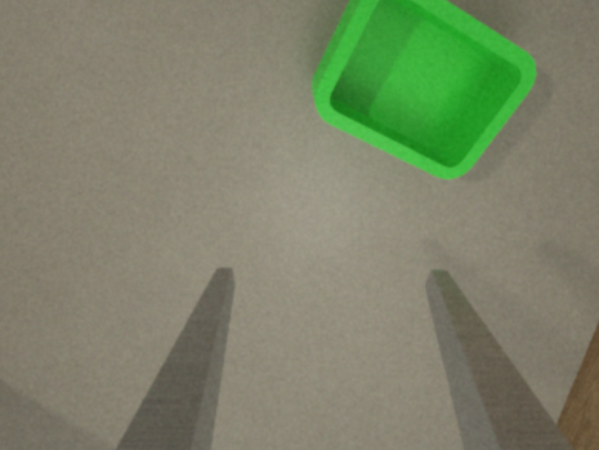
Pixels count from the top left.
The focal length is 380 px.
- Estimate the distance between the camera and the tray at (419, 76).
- 22.3 cm.
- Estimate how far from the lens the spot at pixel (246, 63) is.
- 22.0 cm.
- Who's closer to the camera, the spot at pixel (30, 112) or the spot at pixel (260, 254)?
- The spot at pixel (30, 112).
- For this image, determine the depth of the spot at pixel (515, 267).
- 30.5 cm.
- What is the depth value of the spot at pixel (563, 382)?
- 38.4 cm.
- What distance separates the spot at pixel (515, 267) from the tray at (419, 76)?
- 18.1 cm.
